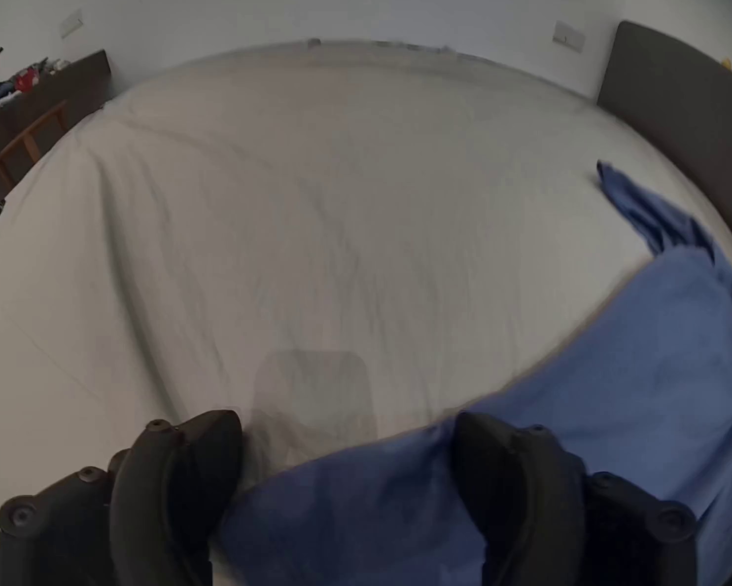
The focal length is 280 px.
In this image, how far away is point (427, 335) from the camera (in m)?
0.112

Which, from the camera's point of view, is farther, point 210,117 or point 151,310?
point 210,117

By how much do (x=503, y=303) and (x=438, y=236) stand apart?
0.049m

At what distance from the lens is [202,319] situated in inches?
4.32

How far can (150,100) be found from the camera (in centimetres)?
36.3

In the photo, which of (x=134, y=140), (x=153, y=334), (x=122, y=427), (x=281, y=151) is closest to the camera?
(x=122, y=427)

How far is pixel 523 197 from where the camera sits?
0.177 meters

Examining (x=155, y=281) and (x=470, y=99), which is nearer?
(x=155, y=281)

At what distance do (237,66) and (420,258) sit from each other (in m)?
0.671

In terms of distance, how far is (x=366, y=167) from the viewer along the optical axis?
0.183 m

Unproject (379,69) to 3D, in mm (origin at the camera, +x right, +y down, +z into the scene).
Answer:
(30, -381, 382)

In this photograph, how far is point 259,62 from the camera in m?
0.462

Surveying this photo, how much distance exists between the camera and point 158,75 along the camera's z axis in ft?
1.954

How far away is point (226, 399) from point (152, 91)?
776mm

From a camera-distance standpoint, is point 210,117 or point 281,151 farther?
point 210,117

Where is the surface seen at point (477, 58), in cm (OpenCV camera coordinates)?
(36.0, -71.8, 62.5)

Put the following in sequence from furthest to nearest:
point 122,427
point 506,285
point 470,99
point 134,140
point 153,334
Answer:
1. point 470,99
2. point 134,140
3. point 506,285
4. point 153,334
5. point 122,427

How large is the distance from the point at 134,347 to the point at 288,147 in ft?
0.593

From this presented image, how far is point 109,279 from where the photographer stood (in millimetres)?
118

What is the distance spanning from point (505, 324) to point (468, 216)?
0.073 metres

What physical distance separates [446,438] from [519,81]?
75.1 cm

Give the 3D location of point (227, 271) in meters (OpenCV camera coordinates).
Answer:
(-0.068, -0.011, 0.126)

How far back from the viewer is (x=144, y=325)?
0.105 meters
